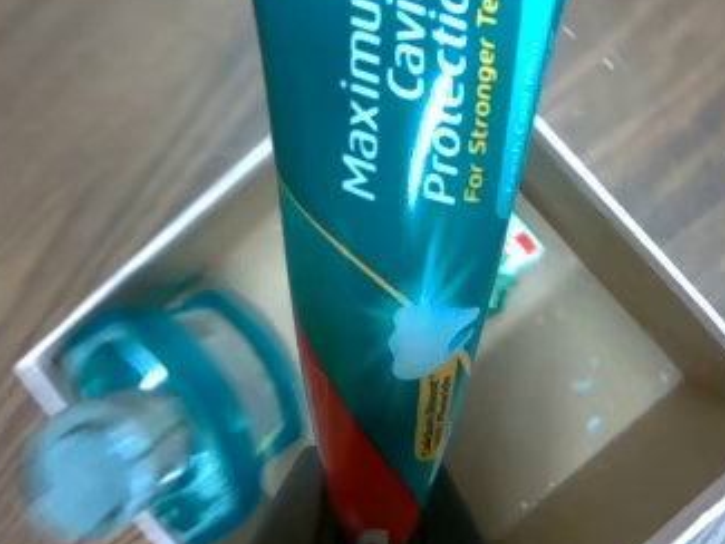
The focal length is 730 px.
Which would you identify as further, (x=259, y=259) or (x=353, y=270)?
(x=259, y=259)

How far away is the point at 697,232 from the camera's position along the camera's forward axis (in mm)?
329

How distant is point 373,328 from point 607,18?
0.31 m

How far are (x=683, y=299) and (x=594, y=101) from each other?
0.13 meters

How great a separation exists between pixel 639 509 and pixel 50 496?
19.9 cm

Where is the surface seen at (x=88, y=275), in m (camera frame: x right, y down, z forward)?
(-0.133, 0.001, 0.351)

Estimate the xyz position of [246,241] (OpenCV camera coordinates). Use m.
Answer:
(-0.055, -0.015, 0.342)

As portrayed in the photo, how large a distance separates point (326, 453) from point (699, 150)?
0.31 meters

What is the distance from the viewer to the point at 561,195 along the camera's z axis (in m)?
0.27

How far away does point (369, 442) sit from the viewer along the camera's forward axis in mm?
70

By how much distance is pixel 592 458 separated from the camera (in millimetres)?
333

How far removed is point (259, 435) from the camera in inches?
9.75

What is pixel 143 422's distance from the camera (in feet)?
0.58

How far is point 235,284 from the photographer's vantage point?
1.125 ft

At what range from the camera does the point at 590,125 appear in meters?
0.33

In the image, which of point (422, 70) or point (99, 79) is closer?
point (422, 70)

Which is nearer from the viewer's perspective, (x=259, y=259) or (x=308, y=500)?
(x=308, y=500)

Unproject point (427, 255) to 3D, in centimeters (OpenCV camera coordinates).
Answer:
(0.6, -0.2, 6.4)

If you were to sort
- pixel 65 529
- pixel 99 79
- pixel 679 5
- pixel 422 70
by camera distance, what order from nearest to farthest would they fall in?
pixel 422 70 → pixel 65 529 → pixel 679 5 → pixel 99 79

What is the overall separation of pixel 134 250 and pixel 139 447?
0.19m

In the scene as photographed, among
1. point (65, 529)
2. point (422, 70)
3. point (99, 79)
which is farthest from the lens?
point (99, 79)

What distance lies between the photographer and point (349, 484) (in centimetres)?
7.3

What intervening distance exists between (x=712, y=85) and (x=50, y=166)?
1.039ft
